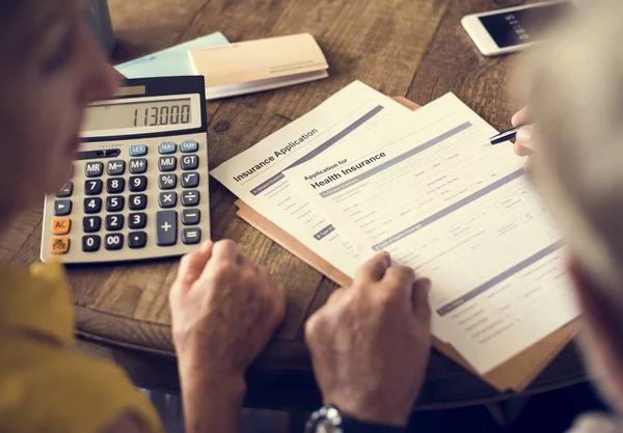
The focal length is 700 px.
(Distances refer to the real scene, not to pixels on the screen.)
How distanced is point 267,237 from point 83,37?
0.30 metres

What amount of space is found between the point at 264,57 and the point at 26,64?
0.49 m

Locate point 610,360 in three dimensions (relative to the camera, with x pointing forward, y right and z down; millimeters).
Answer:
(443, 189, 91)

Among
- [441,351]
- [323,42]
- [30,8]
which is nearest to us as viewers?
[30,8]

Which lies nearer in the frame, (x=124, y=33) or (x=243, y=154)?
(x=243, y=154)

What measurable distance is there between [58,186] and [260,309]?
22cm

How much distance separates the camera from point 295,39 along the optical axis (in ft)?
2.99

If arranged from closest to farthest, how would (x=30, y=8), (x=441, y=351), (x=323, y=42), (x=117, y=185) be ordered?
(x=30, y=8) < (x=441, y=351) < (x=117, y=185) < (x=323, y=42)

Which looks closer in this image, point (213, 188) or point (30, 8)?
point (30, 8)

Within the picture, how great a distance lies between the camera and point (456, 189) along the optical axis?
29.0 inches

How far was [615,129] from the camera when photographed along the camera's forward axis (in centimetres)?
36

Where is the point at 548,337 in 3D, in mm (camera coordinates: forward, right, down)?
(612, 207, 106)

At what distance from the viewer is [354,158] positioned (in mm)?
775

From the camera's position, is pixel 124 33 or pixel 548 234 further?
pixel 124 33

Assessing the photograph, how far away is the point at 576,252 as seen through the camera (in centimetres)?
41

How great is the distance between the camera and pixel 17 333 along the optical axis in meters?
0.49

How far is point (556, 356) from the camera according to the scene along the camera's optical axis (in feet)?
1.98

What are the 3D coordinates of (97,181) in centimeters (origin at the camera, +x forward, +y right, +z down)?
(73, -22, -4)

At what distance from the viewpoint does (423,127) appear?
0.80 metres

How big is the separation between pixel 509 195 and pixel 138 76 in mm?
471

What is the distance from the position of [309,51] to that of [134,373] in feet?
1.47

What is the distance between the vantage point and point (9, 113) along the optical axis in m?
0.42

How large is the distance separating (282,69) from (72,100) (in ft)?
1.41
